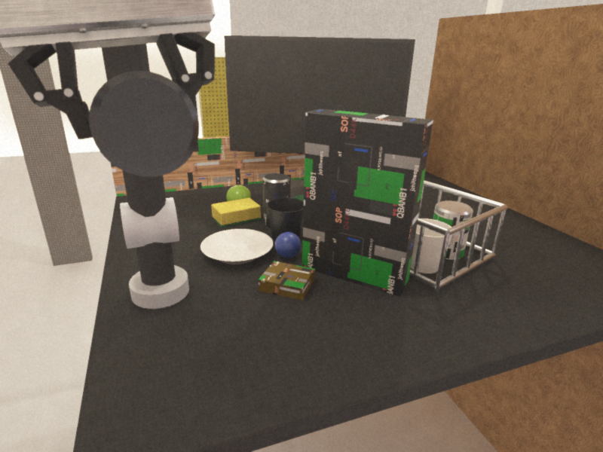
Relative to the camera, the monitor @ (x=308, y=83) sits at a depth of 1086 millimeters.
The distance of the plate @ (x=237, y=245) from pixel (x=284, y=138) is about 424 millimeters.
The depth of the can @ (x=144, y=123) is 199 millimeters.
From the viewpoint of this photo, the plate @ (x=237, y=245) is 868 millimeters away.
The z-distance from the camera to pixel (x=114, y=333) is 603 millimeters.
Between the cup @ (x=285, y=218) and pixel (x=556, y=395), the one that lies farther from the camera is pixel (x=556, y=395).
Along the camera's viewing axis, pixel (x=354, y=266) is 732 millimeters out.
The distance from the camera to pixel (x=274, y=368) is 543 millimeters.
